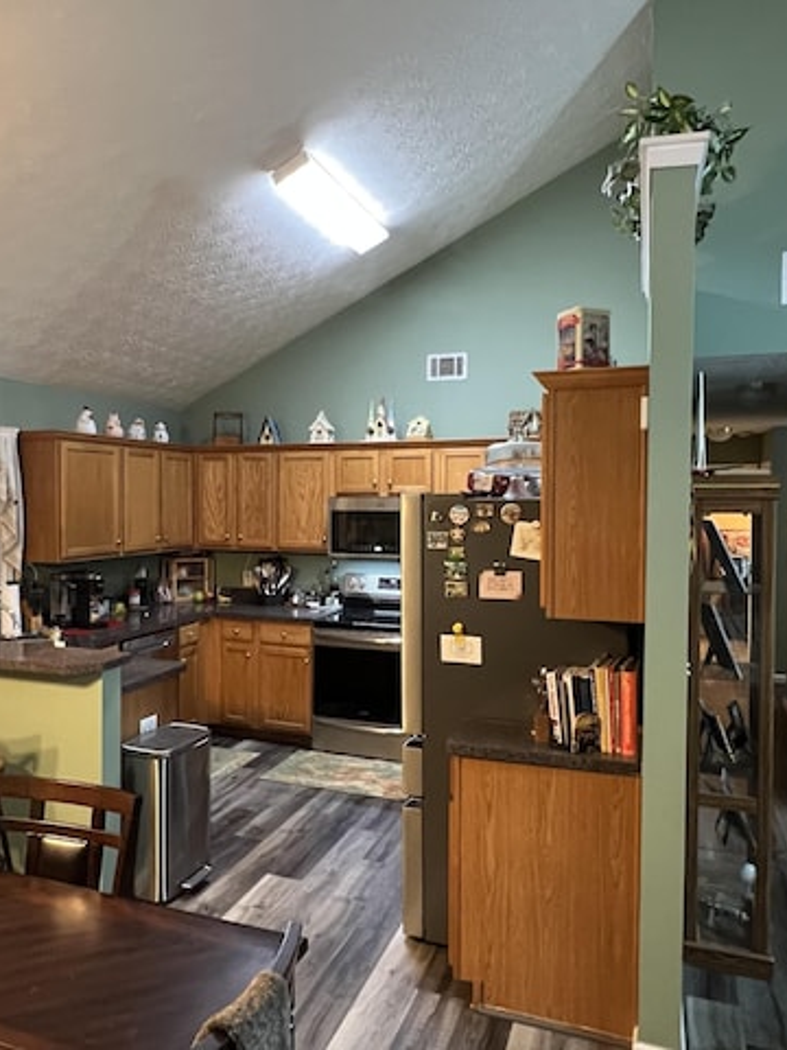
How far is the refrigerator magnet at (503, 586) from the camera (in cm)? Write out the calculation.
Endpoints: (477, 585), (523, 585)
Real size ≈ 16.9 cm
Size in the image = 523 − 477 = 46 px
Focal length ≈ 780 px
Depth = focal length × real size ÷ size in the image = 780 × 16.9 ÷ 46 = 286.6 cm
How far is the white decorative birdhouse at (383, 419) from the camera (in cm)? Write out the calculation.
Endpoints: (381, 397), (381, 441)
Real size ≈ 33.7 cm
Size in the image = 441 − 397 = 44 px
Depth = focal length × real size ÷ size in the image = 780 × 33.7 ÷ 44 = 597.4 cm
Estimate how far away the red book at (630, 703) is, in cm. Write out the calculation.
Endpoints: (629, 661), (629, 758)
Real size ≈ 31.1 cm
Size in the image = 758 − 661 = 97 px
Depth = focal length × real size ÷ size in the image = 780 × 31.1 ÷ 97 = 250.1 cm
